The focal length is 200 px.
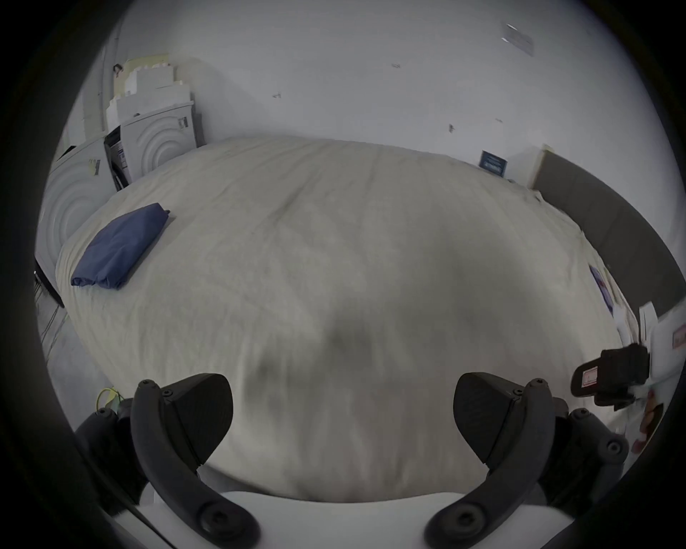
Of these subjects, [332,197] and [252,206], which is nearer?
[252,206]

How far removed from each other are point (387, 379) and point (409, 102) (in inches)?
47.03

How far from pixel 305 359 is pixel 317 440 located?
6.7 cm

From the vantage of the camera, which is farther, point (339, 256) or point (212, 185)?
point (212, 185)

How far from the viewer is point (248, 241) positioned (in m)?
0.25

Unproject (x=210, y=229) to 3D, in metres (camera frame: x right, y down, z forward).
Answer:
(-0.207, -0.071, 0.266)

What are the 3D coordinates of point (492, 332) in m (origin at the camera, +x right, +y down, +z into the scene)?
(0.168, 0.065, 0.184)

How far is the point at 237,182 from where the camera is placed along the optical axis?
388 mm

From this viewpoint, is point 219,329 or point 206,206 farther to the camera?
point 206,206

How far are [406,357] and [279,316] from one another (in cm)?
12.1

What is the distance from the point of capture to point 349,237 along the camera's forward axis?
26.9 cm

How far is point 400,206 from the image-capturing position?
0.35 metres

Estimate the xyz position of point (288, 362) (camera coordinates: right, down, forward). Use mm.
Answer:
(-45, 72, 152)

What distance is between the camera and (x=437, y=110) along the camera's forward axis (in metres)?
0.76

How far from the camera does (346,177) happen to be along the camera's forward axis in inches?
16.71

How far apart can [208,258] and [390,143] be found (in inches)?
43.11

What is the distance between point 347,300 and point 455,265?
6.46 inches

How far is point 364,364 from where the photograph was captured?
0.16 m

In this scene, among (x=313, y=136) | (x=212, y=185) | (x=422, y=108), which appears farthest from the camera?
(x=313, y=136)

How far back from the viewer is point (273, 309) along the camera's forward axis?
18.5 centimetres

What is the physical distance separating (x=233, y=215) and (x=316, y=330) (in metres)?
0.25

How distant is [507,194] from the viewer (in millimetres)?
553

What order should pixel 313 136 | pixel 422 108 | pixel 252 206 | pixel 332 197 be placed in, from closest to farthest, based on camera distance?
pixel 252 206 → pixel 332 197 → pixel 422 108 → pixel 313 136
